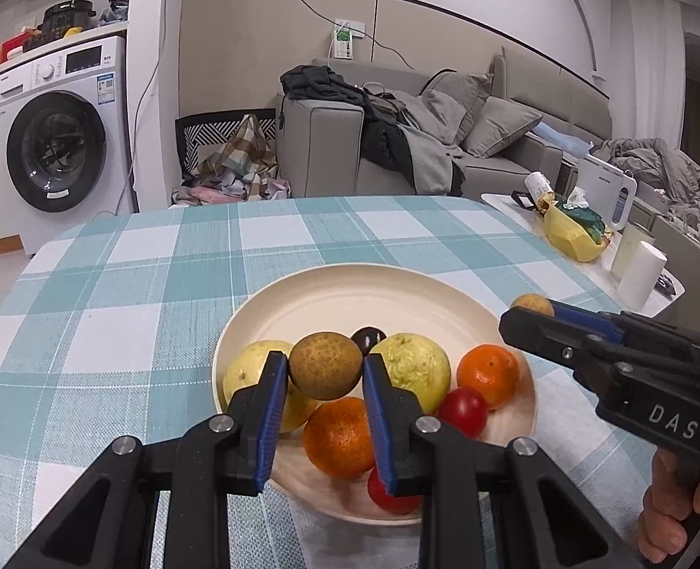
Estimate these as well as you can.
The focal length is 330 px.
[request] Depth-wise, the washing machine at (x=57, y=152) or the cream plate at (x=333, y=304): which comes first?
[reply] The cream plate is closest.
[request] Tell me how far it is between the brown longan at (x=325, y=365) and point (x=279, y=50). Give it in metres.
[reply] About 1.872 m, straight-line.
[request] Give an estimate of the distance between the grey sofa at (x=488, y=176) and the washing machine at (x=57, y=152). Give it in metres.
[reply] 1.941 m
[request] What's the difference between how far the grey sofa at (x=488, y=176) is and how far the side table at (x=596, y=266) is from the camera? Give it in metres.
[reply] It's 0.688 m farther away.
[request] Guess how far the brown longan at (x=325, y=365) is from the lens. Give it in metres.
[reply] Roughly 0.124 m from the viewpoint.
